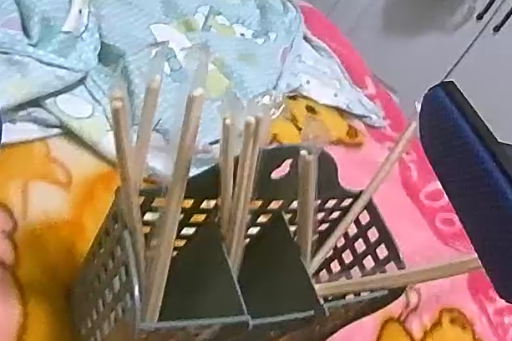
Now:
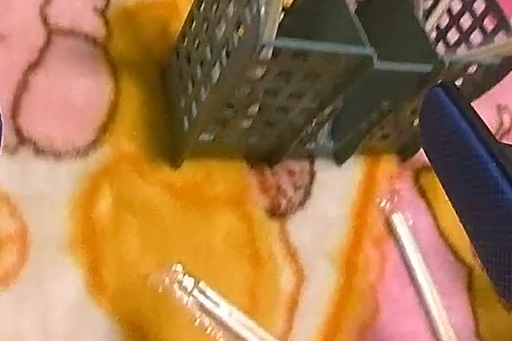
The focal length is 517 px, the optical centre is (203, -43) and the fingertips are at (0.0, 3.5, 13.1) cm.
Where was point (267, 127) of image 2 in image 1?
out of view
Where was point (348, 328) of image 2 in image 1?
out of view
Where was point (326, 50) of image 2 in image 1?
[203, 323]
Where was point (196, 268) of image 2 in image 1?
out of view
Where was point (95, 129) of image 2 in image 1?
out of view
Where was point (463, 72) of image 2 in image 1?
[352, 301]
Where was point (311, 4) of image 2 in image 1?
[195, 266]
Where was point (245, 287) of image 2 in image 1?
out of view
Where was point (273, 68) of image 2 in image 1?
[156, 335]
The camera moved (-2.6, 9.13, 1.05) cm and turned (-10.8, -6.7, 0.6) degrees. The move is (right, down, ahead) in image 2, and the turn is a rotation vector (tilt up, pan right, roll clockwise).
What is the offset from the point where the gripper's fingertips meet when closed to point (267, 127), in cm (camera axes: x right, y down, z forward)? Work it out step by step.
Match in image 1: out of view, so can't triangulate
Estimated depth ≈ 25.2 cm
Right of the camera ≈ 3.3 cm
Down from the camera ≈ 8.7 cm
From the fingertips = (right, down, depth) − fingertips = (3.3, 8.7, 25.2) − (0.0, 3.5, 13.1) = (3.3, 5.2, 12.1) cm
Between the fingers? no
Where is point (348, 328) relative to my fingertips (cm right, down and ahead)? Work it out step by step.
Match in image 1: out of view, so can't triangulate
Estimated depth ≈ 21.1 cm
Right of the camera ≈ 7.6 cm
Down from the camera ≈ 19.4 cm
From the fingertips = (right, down, depth) − fingertips = (7.6, 19.4, 21.1) − (0.0, 3.5, 13.1) = (7.6, 15.9, 8.0) cm
Between the fingers? no
